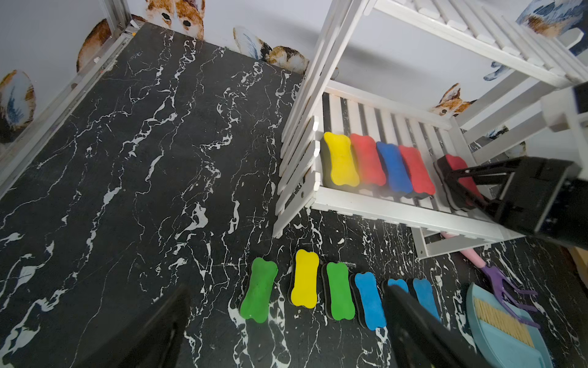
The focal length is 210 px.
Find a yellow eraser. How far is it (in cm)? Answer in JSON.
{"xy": [303, 295], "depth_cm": 29.1}
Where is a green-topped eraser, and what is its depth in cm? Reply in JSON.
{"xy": [264, 269], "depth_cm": 29.2}
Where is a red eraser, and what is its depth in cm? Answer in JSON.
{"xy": [372, 175], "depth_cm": 24.5}
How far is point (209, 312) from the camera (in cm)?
26.7
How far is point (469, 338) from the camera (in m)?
0.350
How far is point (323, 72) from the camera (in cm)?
23.0
